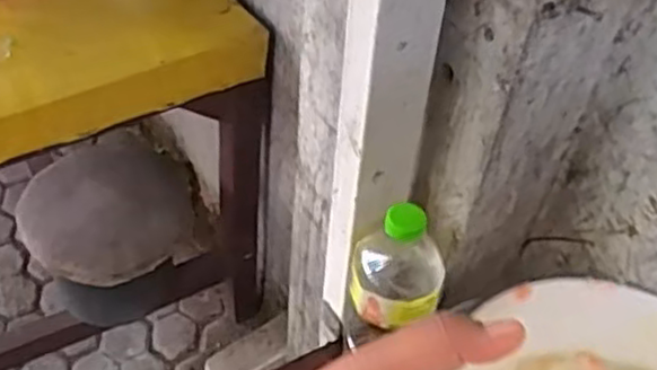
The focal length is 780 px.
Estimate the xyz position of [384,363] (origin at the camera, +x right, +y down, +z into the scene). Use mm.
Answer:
(19, 65, 302)

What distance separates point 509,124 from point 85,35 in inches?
26.42

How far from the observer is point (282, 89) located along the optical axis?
122.8cm

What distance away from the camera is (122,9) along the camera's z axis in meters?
1.221

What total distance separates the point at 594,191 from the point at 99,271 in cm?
77.4

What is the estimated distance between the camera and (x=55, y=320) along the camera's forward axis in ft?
4.549

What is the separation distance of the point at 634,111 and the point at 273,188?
0.832m

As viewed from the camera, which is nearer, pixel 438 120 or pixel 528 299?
pixel 528 299

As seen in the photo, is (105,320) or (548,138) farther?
(105,320)

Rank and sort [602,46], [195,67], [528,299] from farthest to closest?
[195,67] > [602,46] > [528,299]

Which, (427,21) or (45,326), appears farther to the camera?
(45,326)

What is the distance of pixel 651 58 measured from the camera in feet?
2.013

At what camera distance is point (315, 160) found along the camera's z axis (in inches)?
36.58

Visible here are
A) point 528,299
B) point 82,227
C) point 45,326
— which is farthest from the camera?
point 45,326

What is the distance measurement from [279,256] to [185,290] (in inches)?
7.56

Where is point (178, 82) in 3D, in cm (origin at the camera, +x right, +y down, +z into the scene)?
(-21.5, -14.7, 110.1)

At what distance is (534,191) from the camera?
75.9 centimetres

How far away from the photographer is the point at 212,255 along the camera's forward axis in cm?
153.3

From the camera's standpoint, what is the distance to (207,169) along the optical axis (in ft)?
5.799

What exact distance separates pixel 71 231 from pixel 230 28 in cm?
41.7

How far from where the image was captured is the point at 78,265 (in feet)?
3.950

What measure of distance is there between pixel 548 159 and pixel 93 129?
0.610 metres

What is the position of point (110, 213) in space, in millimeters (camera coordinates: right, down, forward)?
(-351, 48, 1228)
